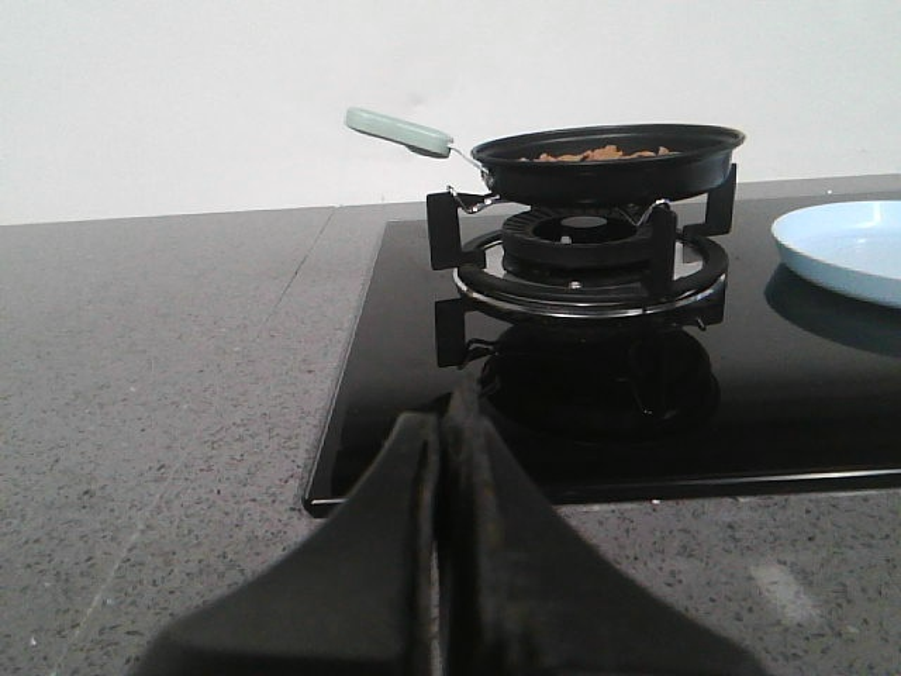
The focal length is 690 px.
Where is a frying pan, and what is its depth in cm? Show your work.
Location: (696, 165)
Opposite edges: (481, 171), (730, 161)
Size in the image = sqrt((730 - 481)^2 + (171 - 161)^2) = 249 px
Physical size: about 14.3 cm
Distance from the camera = focal length * physical size / size in the image = 690 * 14.3 / 249 = 39.6 cm
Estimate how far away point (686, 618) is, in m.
0.064
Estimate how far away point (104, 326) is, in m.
0.450
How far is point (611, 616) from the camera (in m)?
0.063
